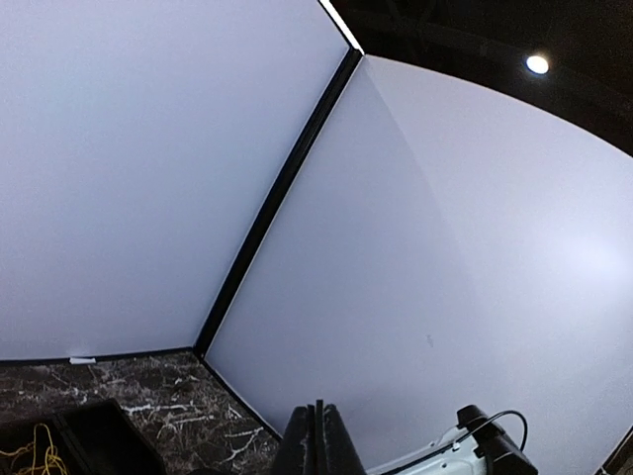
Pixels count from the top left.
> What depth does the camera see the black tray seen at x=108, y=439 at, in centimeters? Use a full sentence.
From where the picture was taken, the black tray seen at x=108, y=439 is about 45.4 centimeters away.
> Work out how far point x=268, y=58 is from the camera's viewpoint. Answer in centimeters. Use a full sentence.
From where the picture was taken, point x=268, y=58 is about 65.7 centimeters away.
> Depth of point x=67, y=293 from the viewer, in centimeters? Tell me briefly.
The distance between the lens and point x=67, y=293 is 54.0 centimeters.
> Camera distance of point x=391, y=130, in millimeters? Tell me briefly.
The camera sees point x=391, y=130 at a depth of 757 millimeters.
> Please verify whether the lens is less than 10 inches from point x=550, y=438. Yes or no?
No.
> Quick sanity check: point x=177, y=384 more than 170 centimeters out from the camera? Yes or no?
No.
